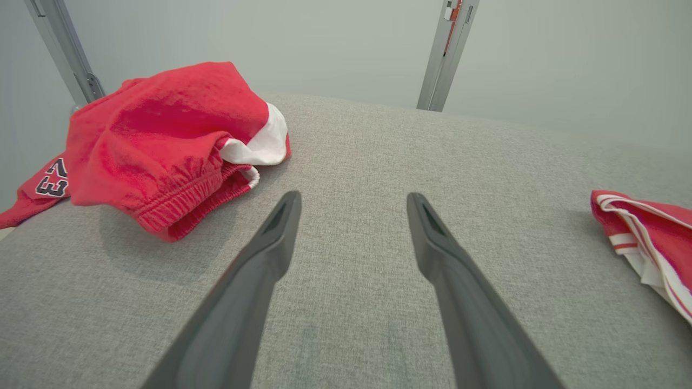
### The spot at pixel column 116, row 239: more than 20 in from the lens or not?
no

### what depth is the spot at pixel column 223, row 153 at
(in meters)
0.199 m

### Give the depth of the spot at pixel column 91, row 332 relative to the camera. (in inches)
5.7 in

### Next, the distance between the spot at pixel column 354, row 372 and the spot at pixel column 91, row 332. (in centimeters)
15.5 cm

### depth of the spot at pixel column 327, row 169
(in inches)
10.4 in

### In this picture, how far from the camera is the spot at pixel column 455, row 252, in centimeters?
7.6 cm

